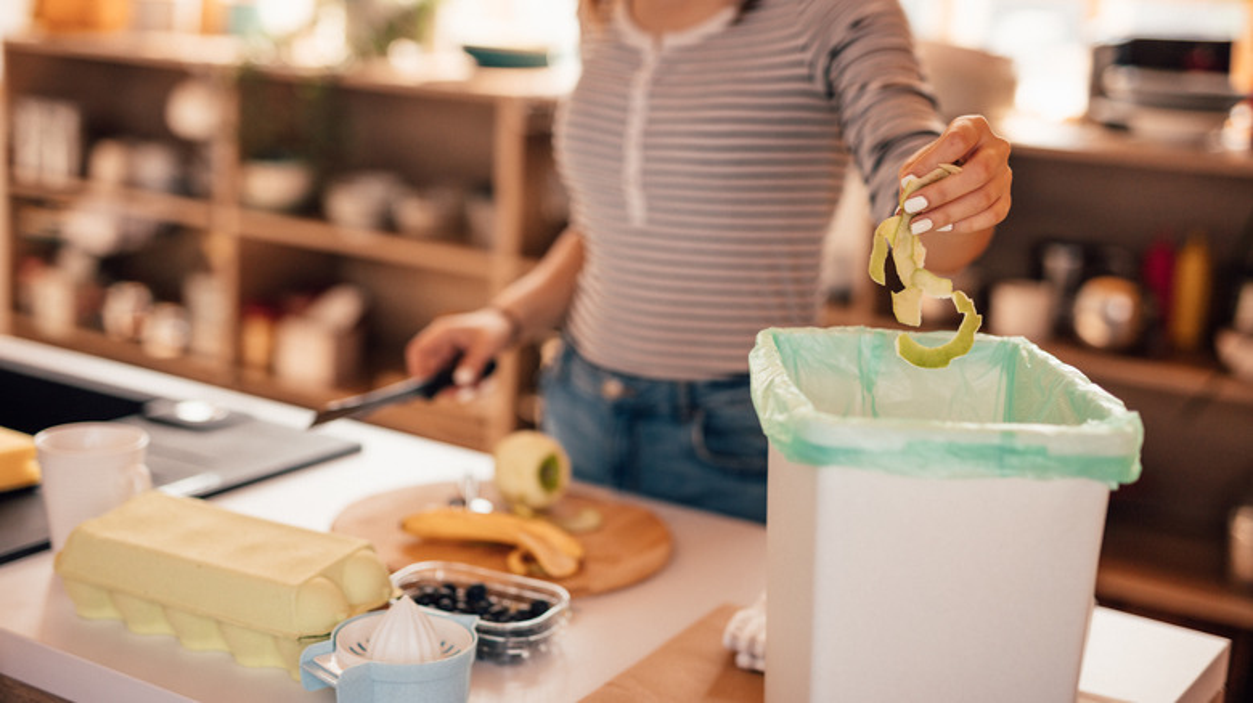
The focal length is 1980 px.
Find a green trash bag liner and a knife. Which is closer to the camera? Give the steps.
Green trash bag liner: pixel (938, 408), depth ≈ 135.1 cm
Knife: pixel (394, 394), depth ≈ 179.2 cm
Comparison: 135.1 < 179.2
Answer: green trash bag liner
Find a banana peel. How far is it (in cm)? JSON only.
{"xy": [503, 532], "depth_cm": 158.9}
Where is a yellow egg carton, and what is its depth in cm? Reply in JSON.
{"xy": [219, 578], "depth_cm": 138.8}
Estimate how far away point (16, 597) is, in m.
1.51
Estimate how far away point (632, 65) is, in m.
1.89
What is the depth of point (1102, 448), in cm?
115.6
